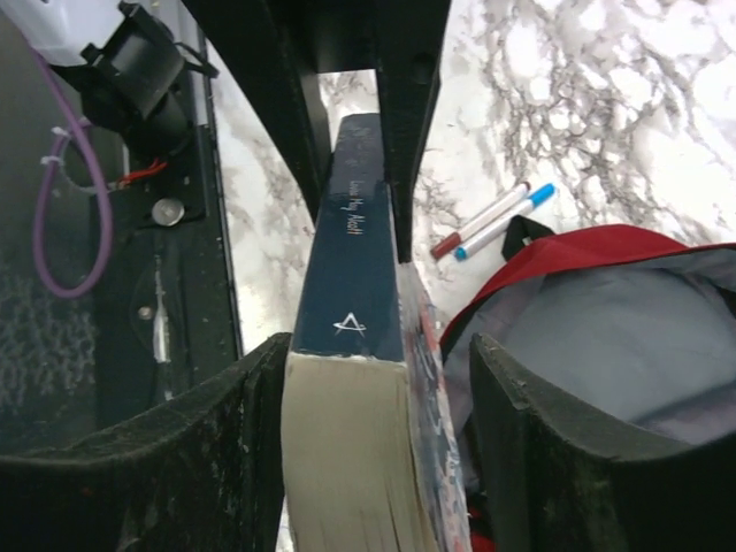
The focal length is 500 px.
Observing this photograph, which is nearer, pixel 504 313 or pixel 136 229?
pixel 504 313

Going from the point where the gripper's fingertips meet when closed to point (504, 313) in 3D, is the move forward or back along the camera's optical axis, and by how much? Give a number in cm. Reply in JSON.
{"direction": "forward", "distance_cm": 27.7}

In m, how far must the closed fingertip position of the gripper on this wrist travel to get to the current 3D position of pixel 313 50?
0.109

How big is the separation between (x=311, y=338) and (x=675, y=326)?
0.431 metres

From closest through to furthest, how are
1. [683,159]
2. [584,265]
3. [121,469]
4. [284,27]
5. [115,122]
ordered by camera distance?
[121,469]
[284,27]
[584,265]
[115,122]
[683,159]

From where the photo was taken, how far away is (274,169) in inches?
20.42

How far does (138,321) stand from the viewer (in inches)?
18.57

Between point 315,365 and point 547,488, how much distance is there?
44 millimetres

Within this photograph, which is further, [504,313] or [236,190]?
[236,190]

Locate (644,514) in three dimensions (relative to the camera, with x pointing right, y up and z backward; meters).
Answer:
(0.027, -0.023, -0.046)

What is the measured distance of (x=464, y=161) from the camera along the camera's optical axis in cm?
51.1

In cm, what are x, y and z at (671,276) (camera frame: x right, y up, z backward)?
(27.3, 0.0, -43.0)

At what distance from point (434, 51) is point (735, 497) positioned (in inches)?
5.14

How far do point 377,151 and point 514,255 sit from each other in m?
0.309

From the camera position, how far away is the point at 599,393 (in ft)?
1.343

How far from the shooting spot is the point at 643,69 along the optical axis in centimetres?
53.9

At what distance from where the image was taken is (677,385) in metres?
0.405

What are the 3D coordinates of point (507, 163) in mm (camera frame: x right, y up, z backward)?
(145, 116, -508)

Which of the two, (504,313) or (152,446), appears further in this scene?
(504,313)

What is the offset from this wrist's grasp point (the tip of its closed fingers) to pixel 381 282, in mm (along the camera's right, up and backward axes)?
(-2, 18, 39)

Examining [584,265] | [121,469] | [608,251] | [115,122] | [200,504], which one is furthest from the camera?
[115,122]

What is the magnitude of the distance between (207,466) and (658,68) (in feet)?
2.087

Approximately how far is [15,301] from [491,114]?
504 millimetres

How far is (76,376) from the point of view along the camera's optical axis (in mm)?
458

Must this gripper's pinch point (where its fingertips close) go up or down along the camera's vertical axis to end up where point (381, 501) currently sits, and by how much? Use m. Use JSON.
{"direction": "down", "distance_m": 0.023}

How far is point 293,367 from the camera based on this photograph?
0.304 feet

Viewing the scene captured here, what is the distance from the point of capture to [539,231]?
469 mm
